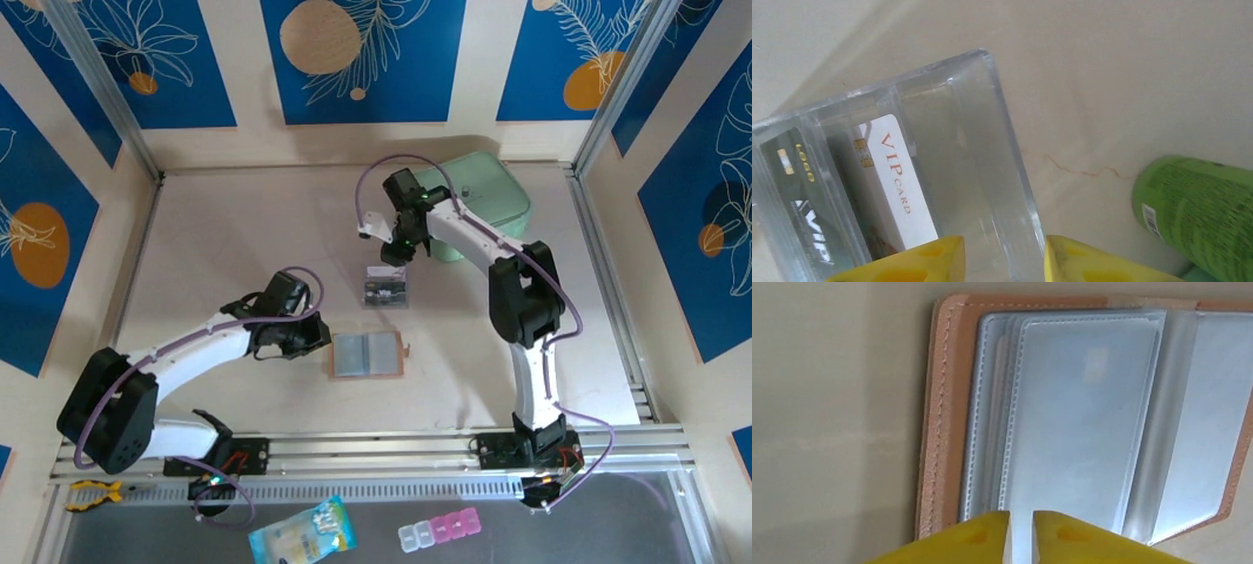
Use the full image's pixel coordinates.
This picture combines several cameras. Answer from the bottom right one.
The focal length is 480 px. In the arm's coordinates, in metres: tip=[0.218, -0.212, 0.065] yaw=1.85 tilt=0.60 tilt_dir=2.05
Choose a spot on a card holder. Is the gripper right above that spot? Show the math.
Card holder: pixel (1086, 419)
Where the gripper would land: (930, 442)
Offset right in the picture ≈ 0.049 m
Offset up in the picture ≈ -0.004 m
Picture right, in the arm's axes = (cos(yaw), sin(yaw)) = (cos(1.85), sin(1.85)) = (-0.276, 0.961)
Picture up, in the arm's axes = (-sin(yaw), cos(yaw)) = (-0.961, -0.276)
Move = offset right × picture right + offset up × picture up = 0.049 × (-0.276, 0.961) + (-0.004) × (-0.961, -0.276) = (-0.010, 0.048) m
Target = tip + move = (0.218, -0.212) + (-0.010, 0.048) = (0.208, -0.164) m
Length of the move = √((-0.010)² + 0.048²) = 0.049 m
Lined up (within 0.02 m)? 0.049 ≥ 0.02, so no
